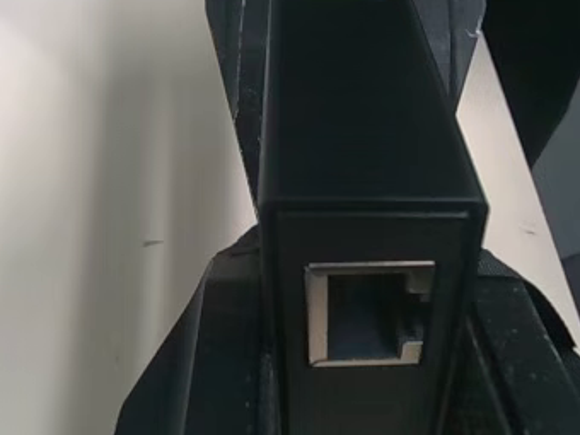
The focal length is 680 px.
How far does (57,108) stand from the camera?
0.265 m

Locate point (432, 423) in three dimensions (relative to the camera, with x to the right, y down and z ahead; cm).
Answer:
(1.6, 2.3, 7.6)

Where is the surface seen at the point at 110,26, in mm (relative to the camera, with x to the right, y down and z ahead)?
(-81, -86, 301)

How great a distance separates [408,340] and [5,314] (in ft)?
0.560

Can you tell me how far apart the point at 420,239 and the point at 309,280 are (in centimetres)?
1.1

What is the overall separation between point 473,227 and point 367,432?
0.029 metres

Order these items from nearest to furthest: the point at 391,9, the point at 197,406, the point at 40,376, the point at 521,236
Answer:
1. the point at 197,406
2. the point at 391,9
3. the point at 40,376
4. the point at 521,236

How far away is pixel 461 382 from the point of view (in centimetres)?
7.1

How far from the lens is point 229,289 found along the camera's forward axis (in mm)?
76

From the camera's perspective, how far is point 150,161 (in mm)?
255

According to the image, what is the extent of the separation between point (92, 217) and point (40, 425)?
0.075 metres

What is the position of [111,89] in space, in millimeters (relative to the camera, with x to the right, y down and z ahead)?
(-73, -53, 276)

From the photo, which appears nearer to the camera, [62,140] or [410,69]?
[410,69]

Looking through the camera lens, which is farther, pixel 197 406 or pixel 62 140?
pixel 62 140

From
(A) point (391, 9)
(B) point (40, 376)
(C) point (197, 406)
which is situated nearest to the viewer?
(C) point (197, 406)

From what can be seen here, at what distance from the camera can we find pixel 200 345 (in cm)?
6.8

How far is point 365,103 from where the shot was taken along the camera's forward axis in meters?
0.073

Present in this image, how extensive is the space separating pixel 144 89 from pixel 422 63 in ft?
0.712

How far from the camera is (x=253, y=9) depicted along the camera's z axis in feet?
0.378

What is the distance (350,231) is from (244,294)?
0.018 meters

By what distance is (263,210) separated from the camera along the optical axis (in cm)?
6.2

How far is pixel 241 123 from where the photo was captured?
0.386 ft

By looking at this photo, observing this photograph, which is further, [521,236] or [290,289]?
[521,236]
